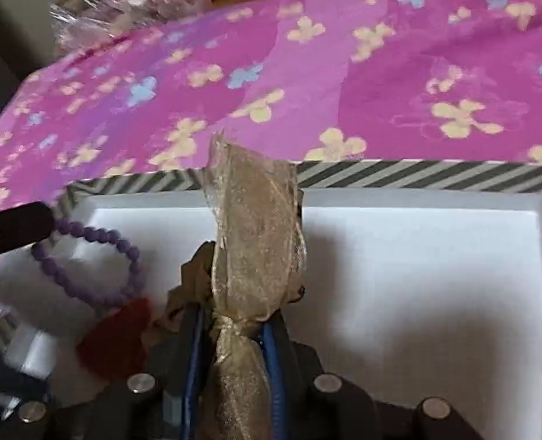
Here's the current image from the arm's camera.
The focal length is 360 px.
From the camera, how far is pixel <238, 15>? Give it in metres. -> 0.442 metres
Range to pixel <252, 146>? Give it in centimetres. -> 24.9 centimetres
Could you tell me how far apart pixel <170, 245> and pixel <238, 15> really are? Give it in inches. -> 14.8 inches
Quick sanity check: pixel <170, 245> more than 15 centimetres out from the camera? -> Yep
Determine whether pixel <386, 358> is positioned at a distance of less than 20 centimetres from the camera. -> Yep
